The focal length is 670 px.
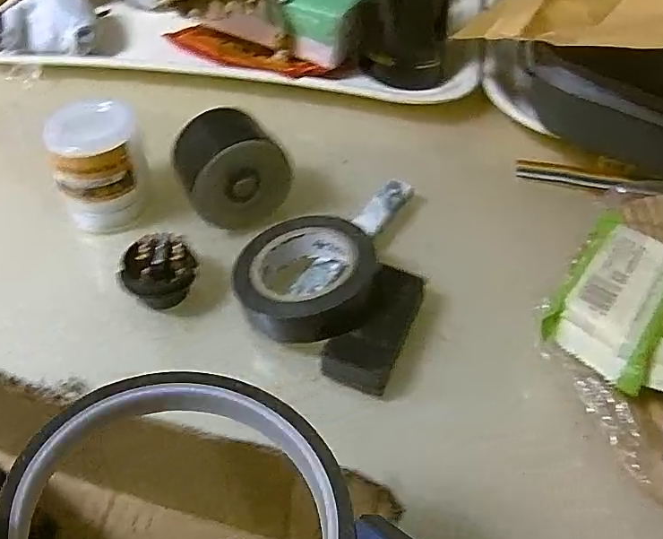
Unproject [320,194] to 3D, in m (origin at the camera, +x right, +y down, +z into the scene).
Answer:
(-0.006, -0.044, 0.396)

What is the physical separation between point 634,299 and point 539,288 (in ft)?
0.214

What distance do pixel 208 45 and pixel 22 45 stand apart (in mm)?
147

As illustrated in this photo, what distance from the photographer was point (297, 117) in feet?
1.470

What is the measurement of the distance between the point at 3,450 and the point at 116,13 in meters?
0.424

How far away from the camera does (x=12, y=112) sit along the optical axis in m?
0.452

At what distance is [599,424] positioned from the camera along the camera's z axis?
287mm

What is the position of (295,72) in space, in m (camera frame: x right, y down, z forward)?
(-0.021, -0.136, 0.451)

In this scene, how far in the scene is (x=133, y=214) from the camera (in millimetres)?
366

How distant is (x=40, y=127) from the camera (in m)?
0.437

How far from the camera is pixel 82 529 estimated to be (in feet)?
0.801

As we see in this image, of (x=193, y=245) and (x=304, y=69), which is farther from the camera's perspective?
(x=304, y=69)

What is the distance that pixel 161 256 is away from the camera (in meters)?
0.329

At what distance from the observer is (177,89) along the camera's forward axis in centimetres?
47.0

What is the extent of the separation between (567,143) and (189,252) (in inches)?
10.99

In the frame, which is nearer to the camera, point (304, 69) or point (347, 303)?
point (347, 303)

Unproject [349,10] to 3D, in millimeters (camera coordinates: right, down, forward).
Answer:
(20, -182, 450)

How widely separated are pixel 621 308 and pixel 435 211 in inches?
5.18

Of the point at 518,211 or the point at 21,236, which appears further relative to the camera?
the point at 518,211

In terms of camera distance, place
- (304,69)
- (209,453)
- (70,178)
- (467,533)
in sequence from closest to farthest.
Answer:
(209,453), (467,533), (70,178), (304,69)

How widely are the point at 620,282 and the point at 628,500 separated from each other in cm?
10.2

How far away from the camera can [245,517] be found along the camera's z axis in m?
0.240

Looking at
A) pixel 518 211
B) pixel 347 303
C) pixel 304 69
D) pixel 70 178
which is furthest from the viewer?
pixel 304 69
